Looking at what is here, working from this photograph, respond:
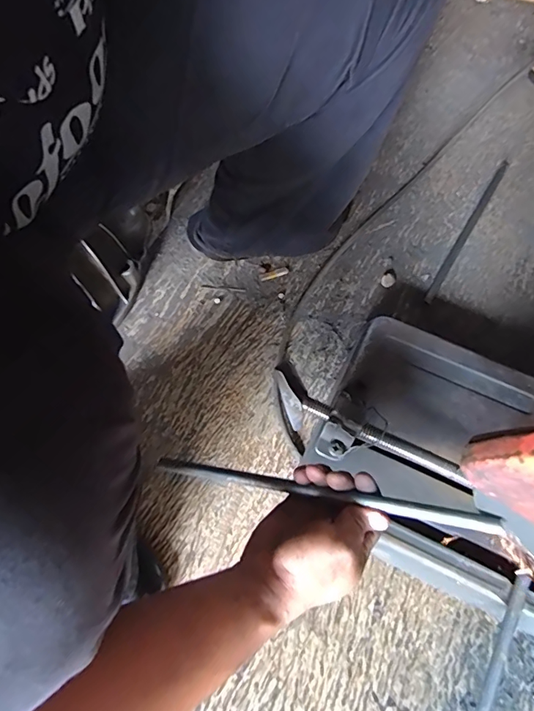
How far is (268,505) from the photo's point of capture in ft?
1.800

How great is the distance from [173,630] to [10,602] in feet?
0.583

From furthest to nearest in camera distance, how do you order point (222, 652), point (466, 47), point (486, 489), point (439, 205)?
point (466, 47)
point (439, 205)
point (222, 652)
point (486, 489)

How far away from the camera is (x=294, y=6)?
298mm

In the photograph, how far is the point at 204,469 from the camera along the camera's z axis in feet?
1.393

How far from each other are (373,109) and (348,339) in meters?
0.312

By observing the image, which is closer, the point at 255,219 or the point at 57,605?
the point at 57,605

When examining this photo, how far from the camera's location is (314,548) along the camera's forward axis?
335 millimetres

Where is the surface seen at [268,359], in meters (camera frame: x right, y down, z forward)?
(0.002, 0.005, 0.619)

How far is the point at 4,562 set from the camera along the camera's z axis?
0.438 ft

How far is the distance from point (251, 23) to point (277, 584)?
390 millimetres

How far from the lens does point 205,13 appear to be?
303 millimetres

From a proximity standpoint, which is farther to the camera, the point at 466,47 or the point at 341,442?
the point at 466,47

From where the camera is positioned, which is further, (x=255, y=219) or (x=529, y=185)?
(x=529, y=185)

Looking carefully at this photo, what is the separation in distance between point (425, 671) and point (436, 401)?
0.925 feet

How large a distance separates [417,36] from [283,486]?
0.375 meters

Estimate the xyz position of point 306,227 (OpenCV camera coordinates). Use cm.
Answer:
(4.8, -15.5, 54.9)

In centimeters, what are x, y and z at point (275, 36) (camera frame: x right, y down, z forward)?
(0.6, -22.1, 31.2)

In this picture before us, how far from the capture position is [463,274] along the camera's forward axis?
2.185 ft

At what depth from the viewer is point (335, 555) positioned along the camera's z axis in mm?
335

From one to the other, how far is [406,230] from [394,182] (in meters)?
0.095

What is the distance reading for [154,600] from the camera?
0.992 feet

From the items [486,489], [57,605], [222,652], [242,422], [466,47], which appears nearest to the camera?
[57,605]
